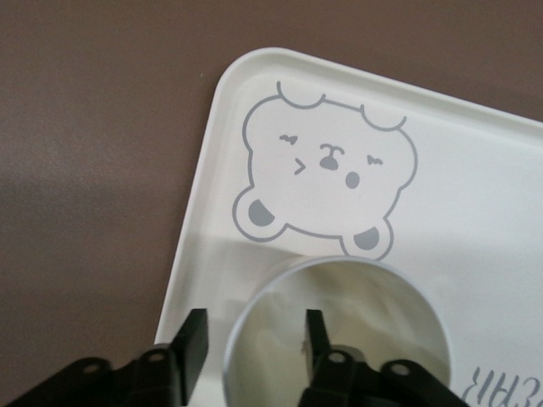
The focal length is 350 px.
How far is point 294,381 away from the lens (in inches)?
7.21

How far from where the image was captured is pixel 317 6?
0.674 ft

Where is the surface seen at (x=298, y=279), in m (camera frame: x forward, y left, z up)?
(0.191, -0.015, -0.042)

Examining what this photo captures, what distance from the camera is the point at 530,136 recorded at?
20.9 cm

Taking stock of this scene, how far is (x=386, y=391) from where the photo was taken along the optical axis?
103mm

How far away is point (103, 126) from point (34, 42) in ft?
0.189

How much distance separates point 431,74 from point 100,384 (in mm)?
227

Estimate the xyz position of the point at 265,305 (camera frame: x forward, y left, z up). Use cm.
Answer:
(18.9, 0.3, -5.5)

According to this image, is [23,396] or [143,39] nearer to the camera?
[23,396]

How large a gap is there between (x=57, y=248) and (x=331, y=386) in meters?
0.160

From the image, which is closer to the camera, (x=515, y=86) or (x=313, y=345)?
(x=313, y=345)

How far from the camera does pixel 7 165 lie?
18.6 cm

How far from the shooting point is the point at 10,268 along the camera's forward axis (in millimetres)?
184

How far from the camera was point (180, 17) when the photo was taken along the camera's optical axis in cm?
19.8

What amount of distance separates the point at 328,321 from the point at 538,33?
0.223 m

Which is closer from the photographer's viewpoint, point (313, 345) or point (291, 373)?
point (313, 345)

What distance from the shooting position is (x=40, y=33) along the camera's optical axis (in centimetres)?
19.0
